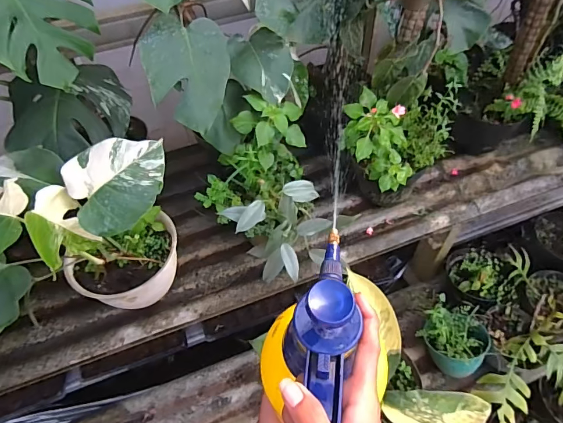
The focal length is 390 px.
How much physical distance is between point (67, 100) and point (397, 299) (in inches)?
38.42

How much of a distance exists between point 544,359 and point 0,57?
4.206 feet

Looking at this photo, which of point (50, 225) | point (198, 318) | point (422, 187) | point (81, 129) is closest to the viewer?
point (50, 225)

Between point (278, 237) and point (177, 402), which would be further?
point (177, 402)

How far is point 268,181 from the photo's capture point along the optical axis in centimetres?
82.1

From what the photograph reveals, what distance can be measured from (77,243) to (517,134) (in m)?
1.138

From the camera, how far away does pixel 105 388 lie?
55.96 inches

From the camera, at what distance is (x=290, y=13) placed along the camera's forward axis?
71.5 cm

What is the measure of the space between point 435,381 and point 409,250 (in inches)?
14.88

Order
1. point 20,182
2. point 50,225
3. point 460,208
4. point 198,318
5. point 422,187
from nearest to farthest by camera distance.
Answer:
point 50,225 < point 20,182 < point 198,318 < point 460,208 < point 422,187

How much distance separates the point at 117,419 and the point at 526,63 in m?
1.316

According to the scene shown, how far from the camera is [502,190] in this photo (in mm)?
1017

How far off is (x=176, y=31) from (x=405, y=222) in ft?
2.186

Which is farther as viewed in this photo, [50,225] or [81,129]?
[81,129]

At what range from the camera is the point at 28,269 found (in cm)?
65.1

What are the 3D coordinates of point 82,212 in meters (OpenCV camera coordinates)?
(-0.285, 0.001, 0.558)

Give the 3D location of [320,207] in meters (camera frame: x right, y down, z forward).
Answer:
(0.099, -0.011, 0.991)

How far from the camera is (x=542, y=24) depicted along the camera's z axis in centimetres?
83.8

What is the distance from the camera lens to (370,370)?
11.23 inches

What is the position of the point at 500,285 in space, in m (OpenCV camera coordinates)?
(0.561, 0.190, 0.997)

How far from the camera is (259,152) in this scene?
797 mm

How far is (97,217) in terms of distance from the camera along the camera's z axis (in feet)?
1.810

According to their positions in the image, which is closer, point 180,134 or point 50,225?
point 50,225
